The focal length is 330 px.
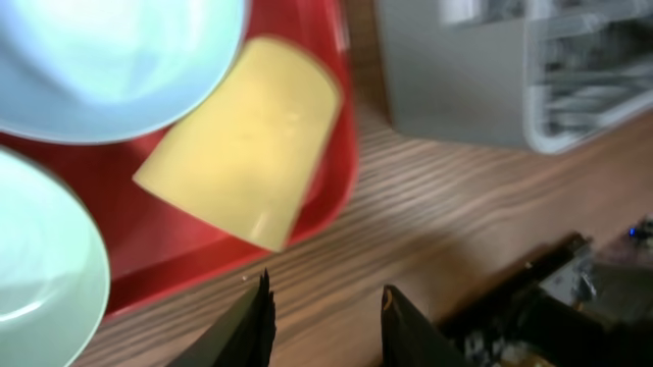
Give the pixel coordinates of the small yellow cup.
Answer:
(245,153)

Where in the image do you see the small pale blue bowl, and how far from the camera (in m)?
[112, 51], 0.153 m

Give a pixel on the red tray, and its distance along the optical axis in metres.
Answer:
[184,274], 0.188 metres

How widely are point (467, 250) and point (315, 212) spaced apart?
0.19m

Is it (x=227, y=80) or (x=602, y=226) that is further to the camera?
(x=602, y=226)

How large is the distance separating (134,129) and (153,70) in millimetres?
35

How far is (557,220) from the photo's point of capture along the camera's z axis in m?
0.40

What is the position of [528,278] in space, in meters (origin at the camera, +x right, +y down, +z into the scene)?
(0.229, 0.107, 0.374)

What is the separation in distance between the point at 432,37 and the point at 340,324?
224 mm

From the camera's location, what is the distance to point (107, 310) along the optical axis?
6.77 inches

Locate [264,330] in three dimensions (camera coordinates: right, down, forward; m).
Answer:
(-0.017, 0.039, 0.088)

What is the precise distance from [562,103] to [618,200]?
354mm

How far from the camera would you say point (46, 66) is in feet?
0.47

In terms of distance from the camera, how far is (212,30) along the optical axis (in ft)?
0.53

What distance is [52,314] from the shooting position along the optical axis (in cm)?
15.4

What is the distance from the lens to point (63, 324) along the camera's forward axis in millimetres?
146

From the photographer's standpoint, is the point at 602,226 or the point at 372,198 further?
the point at 602,226

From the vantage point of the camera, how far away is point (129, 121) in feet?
0.51

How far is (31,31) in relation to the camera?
0.14 metres

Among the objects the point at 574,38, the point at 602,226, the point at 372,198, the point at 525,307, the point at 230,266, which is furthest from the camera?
the point at 602,226
